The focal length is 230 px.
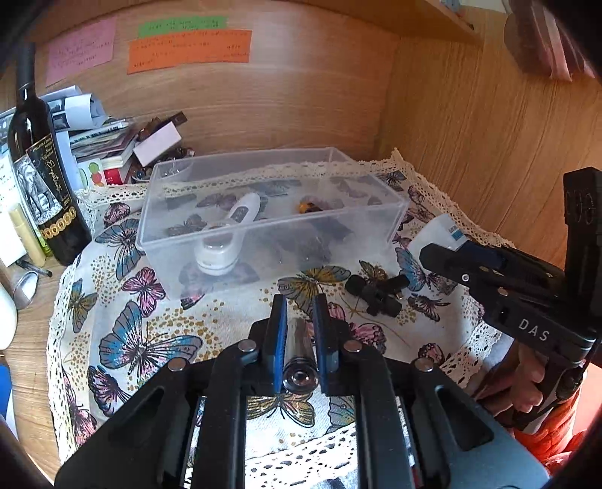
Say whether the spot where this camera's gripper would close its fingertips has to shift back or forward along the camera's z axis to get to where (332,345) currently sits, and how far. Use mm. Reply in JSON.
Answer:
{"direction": "back", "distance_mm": 53}

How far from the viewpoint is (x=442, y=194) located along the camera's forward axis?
36.5 centimetres

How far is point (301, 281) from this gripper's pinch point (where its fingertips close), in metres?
0.09

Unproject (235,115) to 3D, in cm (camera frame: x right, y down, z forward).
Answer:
(-11.6, -22.6, 35.3)

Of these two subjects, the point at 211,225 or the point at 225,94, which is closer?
the point at 211,225

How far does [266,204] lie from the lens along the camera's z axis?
0.32 meters

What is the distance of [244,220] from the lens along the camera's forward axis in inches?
9.93

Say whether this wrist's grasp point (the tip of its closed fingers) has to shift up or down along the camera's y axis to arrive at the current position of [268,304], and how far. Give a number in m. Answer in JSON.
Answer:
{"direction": "down", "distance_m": 0.020}

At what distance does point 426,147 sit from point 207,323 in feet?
1.51

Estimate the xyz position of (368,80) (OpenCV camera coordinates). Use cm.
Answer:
(14.4, -34.8, 39.1)

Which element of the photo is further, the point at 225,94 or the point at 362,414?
the point at 225,94

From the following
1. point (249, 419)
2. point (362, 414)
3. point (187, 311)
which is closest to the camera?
point (362, 414)

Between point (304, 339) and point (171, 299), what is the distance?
142mm

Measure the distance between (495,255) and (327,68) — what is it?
1.378 feet

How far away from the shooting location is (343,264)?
24.9 cm

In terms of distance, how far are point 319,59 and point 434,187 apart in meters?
0.33

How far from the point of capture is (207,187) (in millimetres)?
323

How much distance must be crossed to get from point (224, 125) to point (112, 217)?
24.3 centimetres

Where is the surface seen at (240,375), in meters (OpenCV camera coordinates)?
(-0.019, 0.042, 0.063)

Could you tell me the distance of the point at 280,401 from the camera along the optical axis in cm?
13.6

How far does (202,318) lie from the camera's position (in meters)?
0.18

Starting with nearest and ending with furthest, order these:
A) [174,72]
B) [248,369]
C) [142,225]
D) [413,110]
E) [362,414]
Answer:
[362,414], [248,369], [142,225], [174,72], [413,110]

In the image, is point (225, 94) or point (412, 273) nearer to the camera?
point (412, 273)

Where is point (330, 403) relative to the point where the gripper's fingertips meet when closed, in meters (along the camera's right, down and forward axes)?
(0.021, 0.082, 0.008)

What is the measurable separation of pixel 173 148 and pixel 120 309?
0.807 feet

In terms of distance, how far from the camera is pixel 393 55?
0.36 meters

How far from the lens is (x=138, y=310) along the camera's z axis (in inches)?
6.55
